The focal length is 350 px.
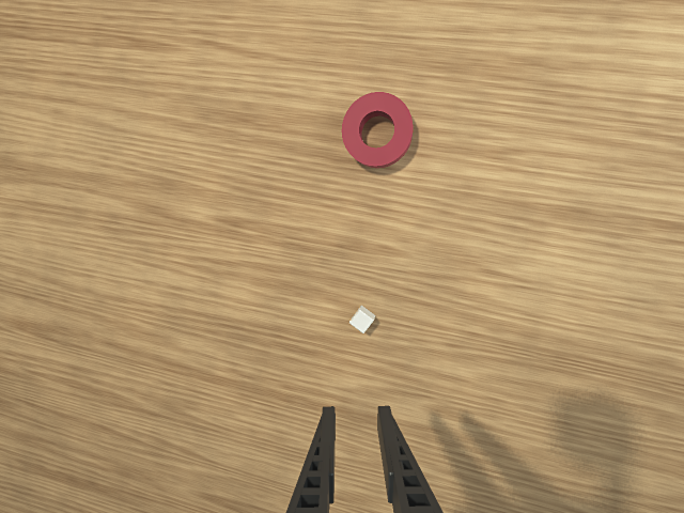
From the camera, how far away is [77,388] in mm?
446

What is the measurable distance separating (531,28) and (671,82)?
0.394 feet

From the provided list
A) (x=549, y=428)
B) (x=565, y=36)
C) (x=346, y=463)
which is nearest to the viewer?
(x=565, y=36)

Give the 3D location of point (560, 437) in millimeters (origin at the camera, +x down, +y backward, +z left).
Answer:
(176, -344, -213)

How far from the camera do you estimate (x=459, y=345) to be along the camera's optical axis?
350mm

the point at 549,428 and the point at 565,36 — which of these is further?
the point at 549,428

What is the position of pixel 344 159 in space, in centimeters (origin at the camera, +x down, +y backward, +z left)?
(-9.5, -34.5, -0.3)

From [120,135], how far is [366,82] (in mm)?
273

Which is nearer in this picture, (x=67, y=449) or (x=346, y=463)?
(x=346, y=463)

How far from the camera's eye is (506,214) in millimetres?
325

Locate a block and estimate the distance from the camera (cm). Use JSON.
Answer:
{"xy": [362, 319], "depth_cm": 34.6}

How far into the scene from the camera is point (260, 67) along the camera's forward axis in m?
0.35

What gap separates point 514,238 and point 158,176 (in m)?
0.37

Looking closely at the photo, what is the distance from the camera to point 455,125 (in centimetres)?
32.2

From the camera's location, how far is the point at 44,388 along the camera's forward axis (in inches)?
17.98

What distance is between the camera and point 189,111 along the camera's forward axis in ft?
1.21

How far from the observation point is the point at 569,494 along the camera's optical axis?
1.148 ft

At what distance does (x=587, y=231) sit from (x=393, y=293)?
181 mm
